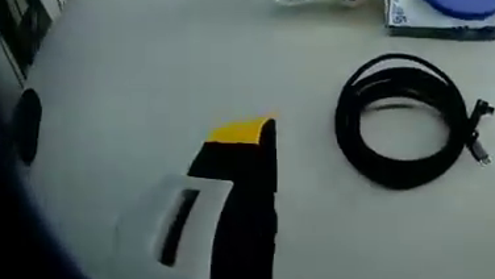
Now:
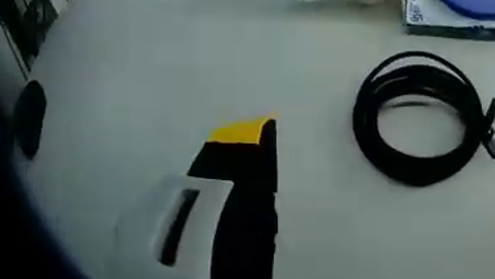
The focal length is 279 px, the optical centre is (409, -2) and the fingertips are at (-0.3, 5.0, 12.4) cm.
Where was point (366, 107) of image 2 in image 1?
[348, 109]
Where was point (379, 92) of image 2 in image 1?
[362, 95]
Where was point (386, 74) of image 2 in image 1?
[368, 76]
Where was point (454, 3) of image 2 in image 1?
[439, 3]
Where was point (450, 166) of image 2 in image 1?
[434, 169]
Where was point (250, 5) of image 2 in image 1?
[237, 10]
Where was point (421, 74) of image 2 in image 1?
[405, 76]
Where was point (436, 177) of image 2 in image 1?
[419, 179]
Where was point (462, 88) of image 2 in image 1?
[446, 90]
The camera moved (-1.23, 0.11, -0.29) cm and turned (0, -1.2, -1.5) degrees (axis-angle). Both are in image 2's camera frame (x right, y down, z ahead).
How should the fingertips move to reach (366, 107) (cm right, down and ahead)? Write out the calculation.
Match in image 1: (348, 109)
Lens distortion: too large to triangulate
Depth by eye: about 20.4 cm
Right of the camera: about -3.4 cm
Down from the camera: about 8.5 cm
From the fingertips = (right, down, depth) - fingertips = (-3.4, 8.5, 20.4) - (-0.3, 5.0, 12.4) = (-3.1, 3.5, 8.0) cm
Would the fingertips close on that exact spot? no
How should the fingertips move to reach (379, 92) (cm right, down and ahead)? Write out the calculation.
Match in image 1: (362, 95)
Lens distortion: too large to triangulate
Depth by eye: about 21.8 cm
Right of the camera: about -2.5 cm
Down from the camera: about 7.7 cm
From the fingertips = (right, down, depth) - fingertips = (-2.5, 7.7, 21.8) - (-0.3, 5.0, 12.4) = (-2.2, 2.7, 9.4) cm
Would the fingertips close on that exact spot? no
